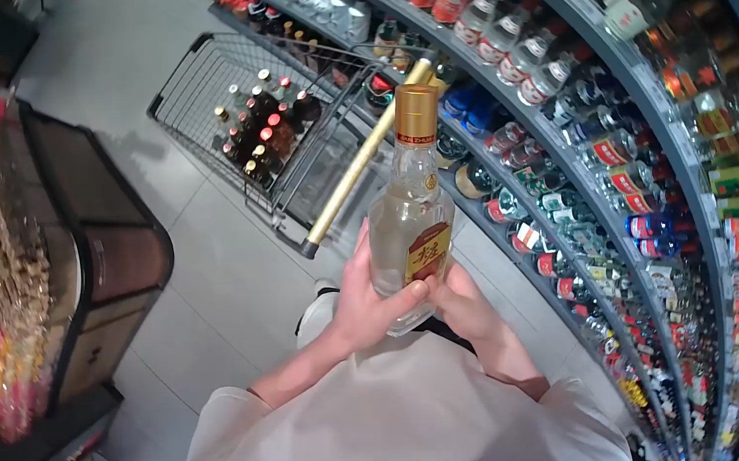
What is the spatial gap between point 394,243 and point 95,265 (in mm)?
1164

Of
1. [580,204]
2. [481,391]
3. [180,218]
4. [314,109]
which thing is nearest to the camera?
[481,391]

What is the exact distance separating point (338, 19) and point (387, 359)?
1.06m

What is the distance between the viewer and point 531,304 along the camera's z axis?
56.82 inches

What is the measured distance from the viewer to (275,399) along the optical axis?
0.37 meters

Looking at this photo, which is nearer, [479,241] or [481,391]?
[481,391]

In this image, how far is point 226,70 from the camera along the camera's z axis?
0.98 m

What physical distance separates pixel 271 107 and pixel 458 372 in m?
0.91

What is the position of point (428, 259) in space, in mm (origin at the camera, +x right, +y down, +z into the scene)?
(56, 27, 284)

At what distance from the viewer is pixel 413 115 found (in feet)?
0.69

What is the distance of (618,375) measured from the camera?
124.3 centimetres

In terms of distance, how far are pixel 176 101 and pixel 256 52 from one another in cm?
34.1

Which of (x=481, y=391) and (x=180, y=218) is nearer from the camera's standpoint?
(x=481, y=391)

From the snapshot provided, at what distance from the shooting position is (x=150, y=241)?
3.990 ft

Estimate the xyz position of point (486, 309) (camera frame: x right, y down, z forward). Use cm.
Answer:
(13.6, 9.1, 32.6)

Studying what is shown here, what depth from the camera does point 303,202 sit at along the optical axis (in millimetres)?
1398

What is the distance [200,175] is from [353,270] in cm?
136.4

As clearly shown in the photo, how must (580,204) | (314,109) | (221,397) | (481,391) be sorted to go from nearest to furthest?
1. (481,391)
2. (221,397)
3. (580,204)
4. (314,109)

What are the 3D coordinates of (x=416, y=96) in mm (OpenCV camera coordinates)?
(34, -96, 201)

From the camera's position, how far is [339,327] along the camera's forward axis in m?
0.33

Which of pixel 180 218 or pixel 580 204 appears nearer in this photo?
pixel 580 204

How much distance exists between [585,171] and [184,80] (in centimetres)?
129.9

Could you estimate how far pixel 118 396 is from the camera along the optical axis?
50.53 inches
